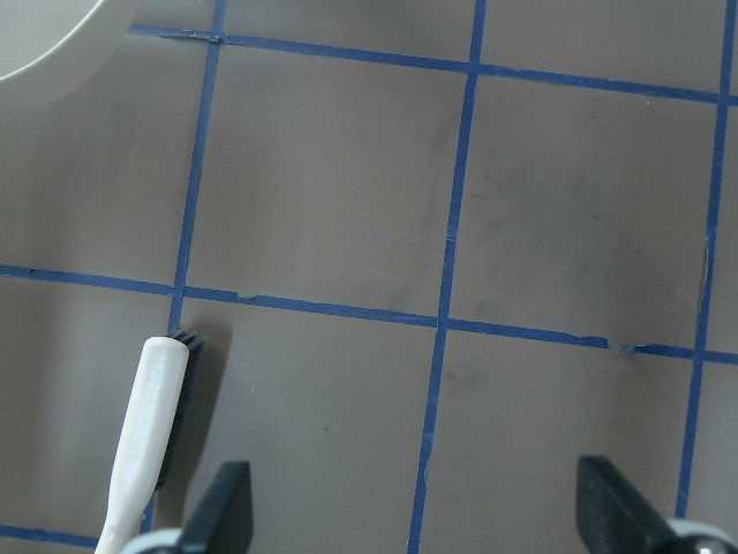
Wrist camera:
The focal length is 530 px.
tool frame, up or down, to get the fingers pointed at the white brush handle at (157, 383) down
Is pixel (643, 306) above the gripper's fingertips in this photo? yes
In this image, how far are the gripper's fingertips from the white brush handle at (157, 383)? 333 mm
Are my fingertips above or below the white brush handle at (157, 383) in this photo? below
